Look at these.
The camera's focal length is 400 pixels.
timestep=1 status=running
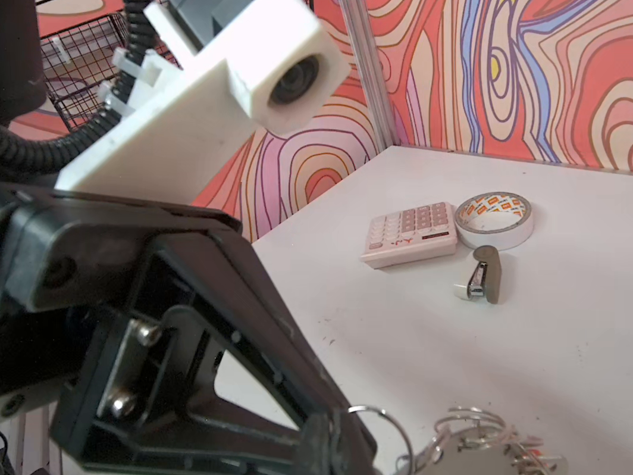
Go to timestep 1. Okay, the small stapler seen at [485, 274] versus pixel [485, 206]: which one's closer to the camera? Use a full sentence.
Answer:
Between the small stapler seen at [485, 274] and pixel [485, 206], the lens is nearest to the small stapler seen at [485, 274].
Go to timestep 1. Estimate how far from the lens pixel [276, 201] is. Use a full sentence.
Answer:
The camera's distance to pixel [276, 201] comes out to 77.8 centimeters.
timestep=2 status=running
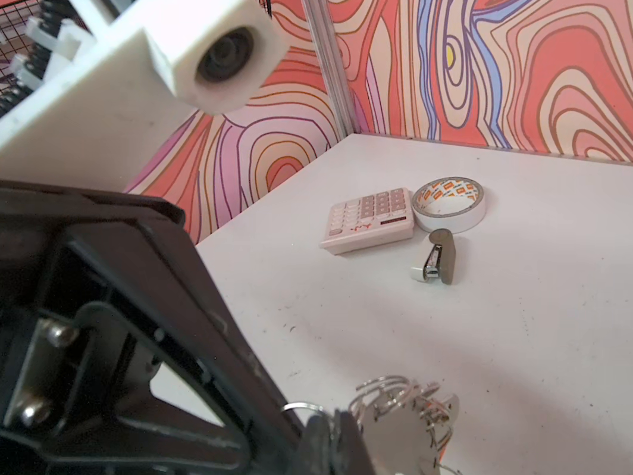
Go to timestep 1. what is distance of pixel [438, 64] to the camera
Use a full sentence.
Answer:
Pixel [438, 64] sits 69.7 centimeters from the camera.
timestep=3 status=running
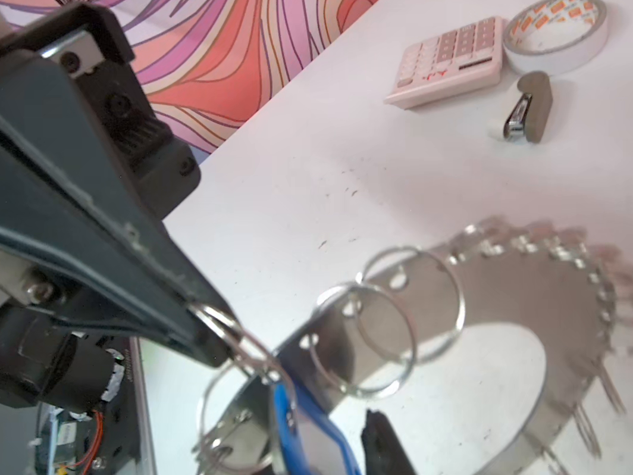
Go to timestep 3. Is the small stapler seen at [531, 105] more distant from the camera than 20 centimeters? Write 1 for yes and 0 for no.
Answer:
1
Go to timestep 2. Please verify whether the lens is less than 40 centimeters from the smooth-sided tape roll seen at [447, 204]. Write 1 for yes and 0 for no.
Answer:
0
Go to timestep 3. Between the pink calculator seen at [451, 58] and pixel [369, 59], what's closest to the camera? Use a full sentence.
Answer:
Of pixel [369, 59] and the pink calculator seen at [451, 58], the one nearer the lens is the pink calculator seen at [451, 58].
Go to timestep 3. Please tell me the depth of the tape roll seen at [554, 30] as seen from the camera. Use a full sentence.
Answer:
Seen from the camera, the tape roll seen at [554, 30] lies at a depth of 40.4 centimeters.
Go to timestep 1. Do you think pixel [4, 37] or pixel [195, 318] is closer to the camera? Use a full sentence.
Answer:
For pixel [4, 37] versus pixel [195, 318], closer to the camera is pixel [195, 318].
